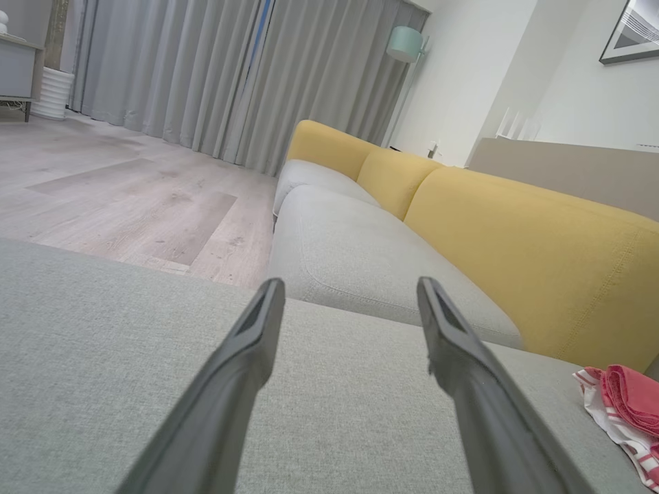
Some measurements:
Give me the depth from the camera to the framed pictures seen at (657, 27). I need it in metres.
1.2 metres
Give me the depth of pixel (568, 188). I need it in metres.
1.2 metres
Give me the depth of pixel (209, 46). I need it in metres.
3.2 metres
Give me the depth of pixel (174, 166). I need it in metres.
2.5 metres
